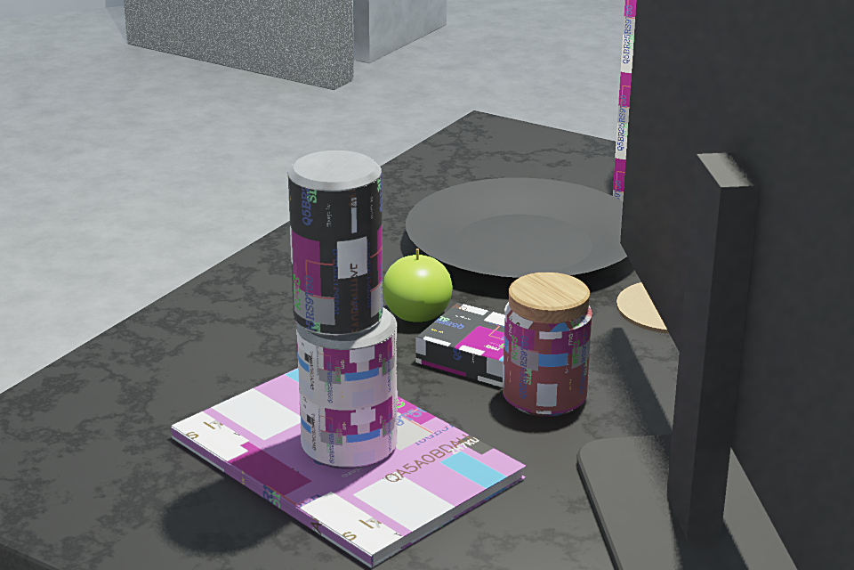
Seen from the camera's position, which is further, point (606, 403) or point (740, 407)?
point (606, 403)

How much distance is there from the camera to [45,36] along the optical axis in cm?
435.7

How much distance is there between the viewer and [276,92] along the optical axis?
3.960 m

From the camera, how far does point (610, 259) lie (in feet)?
4.863

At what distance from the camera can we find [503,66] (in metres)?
4.145

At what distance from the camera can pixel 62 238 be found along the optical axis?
3.185 m

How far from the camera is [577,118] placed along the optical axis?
3.807 m

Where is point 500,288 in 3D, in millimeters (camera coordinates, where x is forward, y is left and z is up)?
(1469, -69, -3)

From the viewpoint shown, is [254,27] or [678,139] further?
[254,27]

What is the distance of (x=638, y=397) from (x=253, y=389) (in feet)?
1.043

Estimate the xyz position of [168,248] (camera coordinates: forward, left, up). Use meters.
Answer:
(3.143, 0.520, 0.072)

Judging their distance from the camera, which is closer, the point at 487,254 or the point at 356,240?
the point at 356,240

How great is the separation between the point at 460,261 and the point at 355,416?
37.5 cm

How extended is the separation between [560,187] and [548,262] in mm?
146

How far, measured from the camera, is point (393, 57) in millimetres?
4206

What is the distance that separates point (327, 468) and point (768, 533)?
1.071 ft

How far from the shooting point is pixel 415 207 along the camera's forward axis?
1576 millimetres
